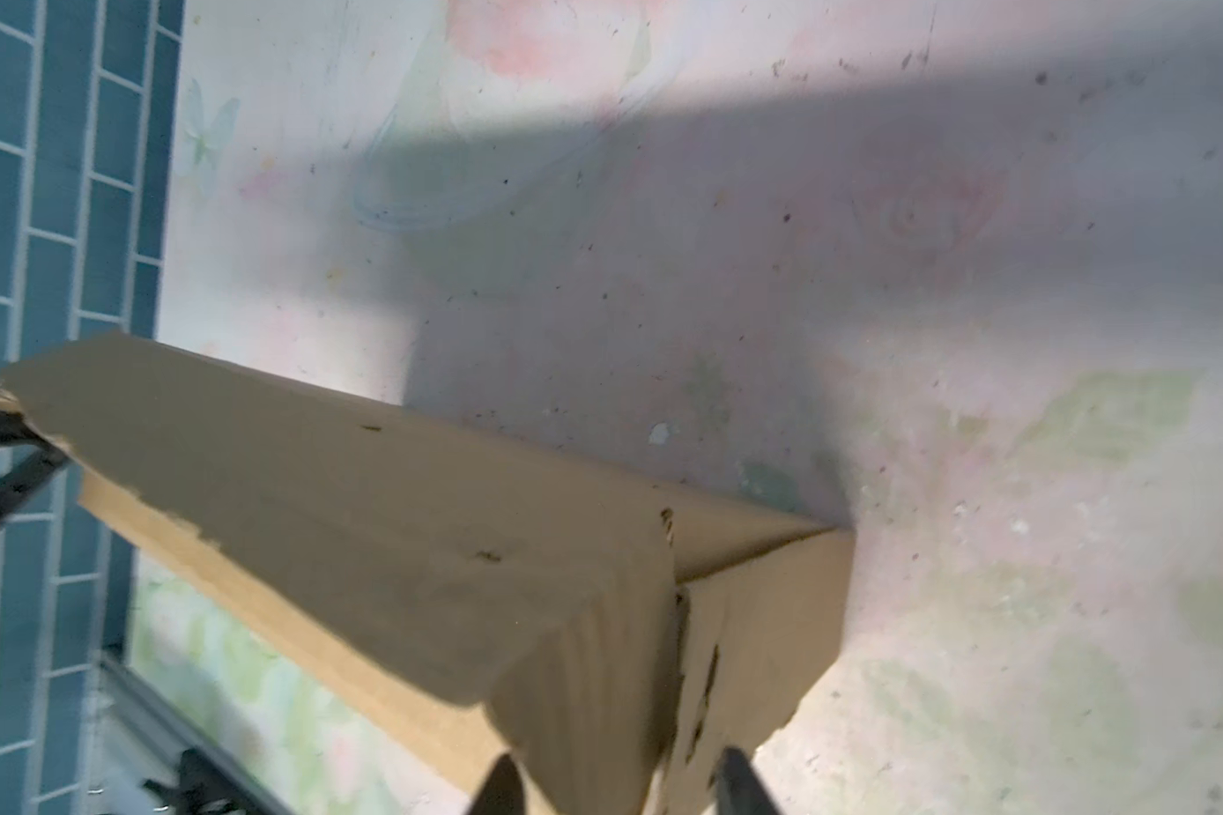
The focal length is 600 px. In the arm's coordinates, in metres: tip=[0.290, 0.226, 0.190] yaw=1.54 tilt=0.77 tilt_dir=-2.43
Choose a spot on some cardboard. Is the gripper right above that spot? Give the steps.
Cardboard: pixel (583, 617)
Spot straight below the gripper: (614, 777)
Offset right in the image: about 0.000 m
Offset up in the image: about 0.025 m
Image right, in the arm's axes = (cos(yaw), sin(yaw)) = (cos(1.54), sin(1.54)) = (0.031, 1.000)
Image up, in the arm's axes = (-sin(yaw), cos(yaw)) = (-1.000, 0.031)
Move = offset right * image right + offset up * image up = 0.000 * (0.031, 1.000) + 0.025 * (-1.000, 0.031) = (-0.025, 0.001) m
New position = tip + move = (0.290, 0.226) + (-0.025, 0.001) = (0.265, 0.227) m
Distance to move = sqrt((-0.025)^2 + 0.001^2) = 0.025 m
Lined up (within 0.02 m)? 0.025 >= 0.02, so no
